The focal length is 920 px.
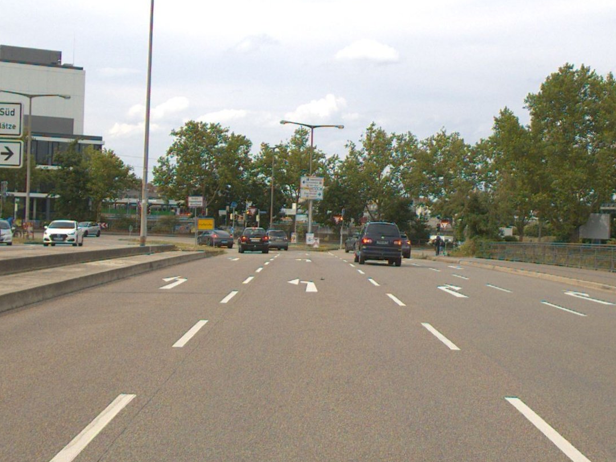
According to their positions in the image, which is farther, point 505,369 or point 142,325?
point 142,325

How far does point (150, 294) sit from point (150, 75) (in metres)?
19.9

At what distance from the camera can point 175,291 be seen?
61.9ft

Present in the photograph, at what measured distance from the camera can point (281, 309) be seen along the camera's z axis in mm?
15445

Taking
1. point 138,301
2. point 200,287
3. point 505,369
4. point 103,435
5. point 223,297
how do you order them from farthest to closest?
point 200,287
point 223,297
point 138,301
point 505,369
point 103,435

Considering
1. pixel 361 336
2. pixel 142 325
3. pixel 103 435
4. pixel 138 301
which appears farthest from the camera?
pixel 138 301

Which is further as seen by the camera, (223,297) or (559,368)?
(223,297)

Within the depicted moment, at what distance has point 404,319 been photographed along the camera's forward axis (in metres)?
14.4

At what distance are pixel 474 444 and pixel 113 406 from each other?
2.94 metres

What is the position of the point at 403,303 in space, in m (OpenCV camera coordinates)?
(1.78, 1.29, 17.16)

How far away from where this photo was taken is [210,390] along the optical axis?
26.7 ft

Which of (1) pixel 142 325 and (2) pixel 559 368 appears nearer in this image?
(2) pixel 559 368

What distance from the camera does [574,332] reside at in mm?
13574

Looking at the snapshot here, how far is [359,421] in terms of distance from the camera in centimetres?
698

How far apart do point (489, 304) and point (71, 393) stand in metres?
11.4

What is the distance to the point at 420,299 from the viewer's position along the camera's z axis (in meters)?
18.1

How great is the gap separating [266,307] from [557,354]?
20.5ft

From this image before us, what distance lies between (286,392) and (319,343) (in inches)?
124

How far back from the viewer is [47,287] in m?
17.1

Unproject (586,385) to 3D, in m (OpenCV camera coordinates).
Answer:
(2.72, 1.44, 8.94)

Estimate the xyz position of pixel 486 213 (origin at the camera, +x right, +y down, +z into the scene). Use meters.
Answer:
(12.75, -1.15, 65.44)

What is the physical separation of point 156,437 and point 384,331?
21.1 feet

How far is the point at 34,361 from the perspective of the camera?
9622mm
